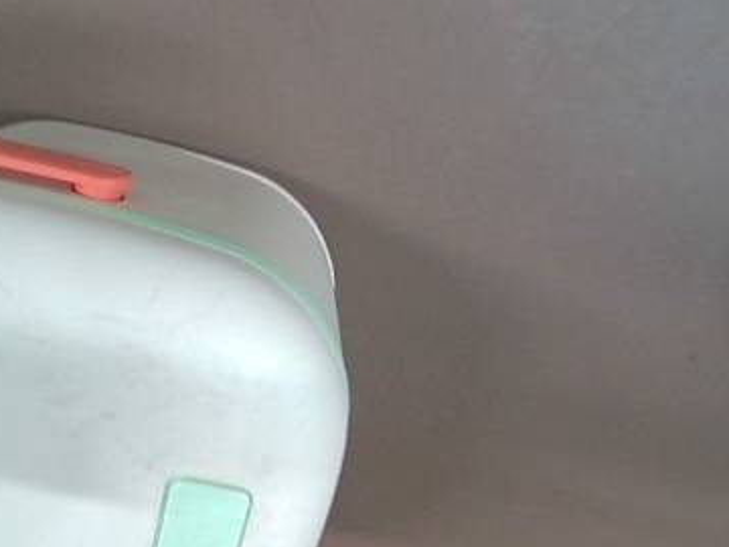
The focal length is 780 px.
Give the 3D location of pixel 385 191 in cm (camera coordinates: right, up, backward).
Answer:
(0.9, 3.8, -38.0)

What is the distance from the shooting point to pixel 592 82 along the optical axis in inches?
14.54

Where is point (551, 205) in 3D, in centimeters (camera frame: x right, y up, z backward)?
(8.8, 3.1, -38.7)

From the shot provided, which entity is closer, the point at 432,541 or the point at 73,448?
the point at 73,448

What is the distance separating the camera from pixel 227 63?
0.357 metres

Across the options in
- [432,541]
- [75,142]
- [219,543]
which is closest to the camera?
[219,543]

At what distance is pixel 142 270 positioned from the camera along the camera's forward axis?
20.9 cm

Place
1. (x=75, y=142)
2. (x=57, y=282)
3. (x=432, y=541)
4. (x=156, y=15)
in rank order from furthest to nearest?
(x=432, y=541), (x=156, y=15), (x=75, y=142), (x=57, y=282)

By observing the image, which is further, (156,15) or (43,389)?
(156,15)

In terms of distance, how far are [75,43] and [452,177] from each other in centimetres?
18.2

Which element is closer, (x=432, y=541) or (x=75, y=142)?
(x=75, y=142)

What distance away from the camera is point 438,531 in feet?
1.460

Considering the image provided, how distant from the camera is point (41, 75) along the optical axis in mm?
354

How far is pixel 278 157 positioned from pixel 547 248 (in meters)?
0.138

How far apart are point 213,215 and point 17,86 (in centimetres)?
16.0

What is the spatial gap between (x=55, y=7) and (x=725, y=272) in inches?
13.32

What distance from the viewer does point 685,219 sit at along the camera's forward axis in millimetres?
392

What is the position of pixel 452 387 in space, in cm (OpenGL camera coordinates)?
(4.6, -6.1, -41.5)

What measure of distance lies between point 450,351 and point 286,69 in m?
0.161

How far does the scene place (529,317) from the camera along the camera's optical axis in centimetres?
40.4

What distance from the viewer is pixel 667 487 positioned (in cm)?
44.1

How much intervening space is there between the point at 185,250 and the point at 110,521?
0.084 meters

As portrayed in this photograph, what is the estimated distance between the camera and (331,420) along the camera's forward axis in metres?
0.228
